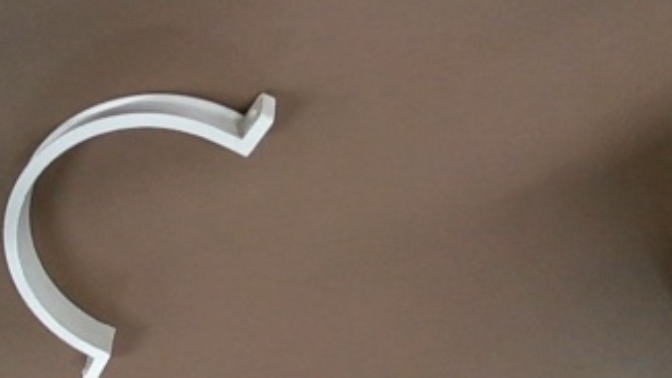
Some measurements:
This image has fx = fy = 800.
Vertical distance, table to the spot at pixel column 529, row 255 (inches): 0.0
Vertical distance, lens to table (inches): 14.9
